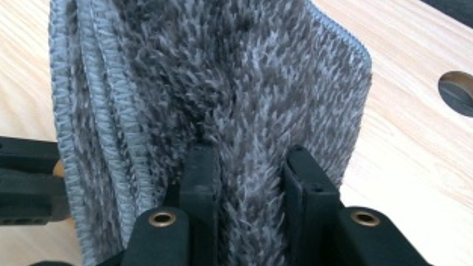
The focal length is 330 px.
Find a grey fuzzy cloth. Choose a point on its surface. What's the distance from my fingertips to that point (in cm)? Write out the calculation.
Where the fingertips would meet: at (243, 164), depth ≈ 11.2 cm
Grey fuzzy cloth: at (213, 61), depth ≈ 8.7 cm
Ahead = object depth - fingertip depth = 8.7 - 11.2 = -2.5 cm
Right of the fingertips ≈ -1.0 cm
Down from the fingertips ≈ -2.9 cm
Distance = √(ahead² + right² + down²) = √((-2.5)² + (-1.0)² + (-2.9)²) = 4.0 cm
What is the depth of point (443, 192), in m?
0.256
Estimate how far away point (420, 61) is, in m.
0.310
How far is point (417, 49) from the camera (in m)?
0.315
